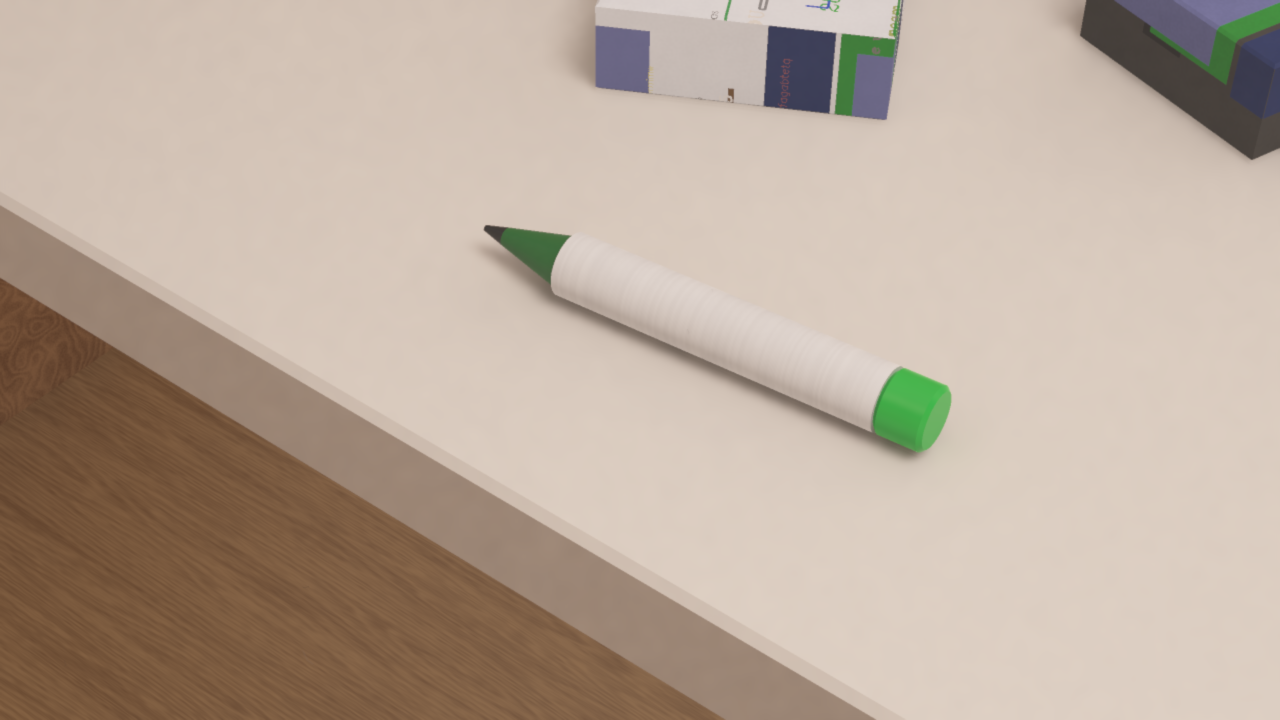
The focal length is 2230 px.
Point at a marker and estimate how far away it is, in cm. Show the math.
Pixel: (736, 335)
Endpoints: (701, 357), (727, 294)
Span in pixels = sqrt((727 - 701)**2 + (357 - 294)**2) = 68 px
Real span ~ 1.5 cm
Distance = focal length * real span / span in pixels = 2230 * 1.5 / 68 = 49.2 cm
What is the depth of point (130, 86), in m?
0.558
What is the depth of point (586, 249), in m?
0.488
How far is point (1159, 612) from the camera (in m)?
0.432
